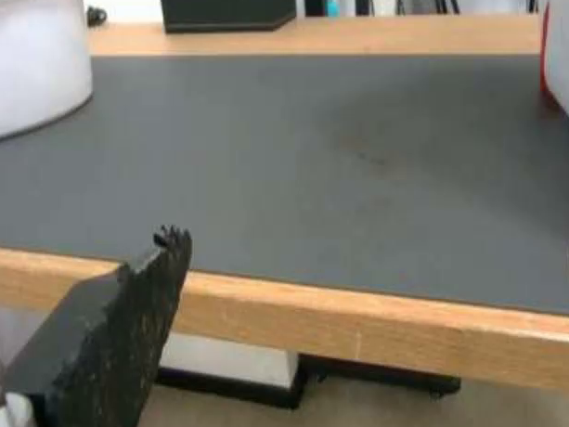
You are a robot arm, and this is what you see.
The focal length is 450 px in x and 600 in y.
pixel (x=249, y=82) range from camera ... 542 mm.
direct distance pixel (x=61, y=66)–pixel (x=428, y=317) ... 395 mm.
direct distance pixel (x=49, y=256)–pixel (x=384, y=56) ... 419 mm.
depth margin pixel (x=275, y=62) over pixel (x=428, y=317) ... 379 mm.
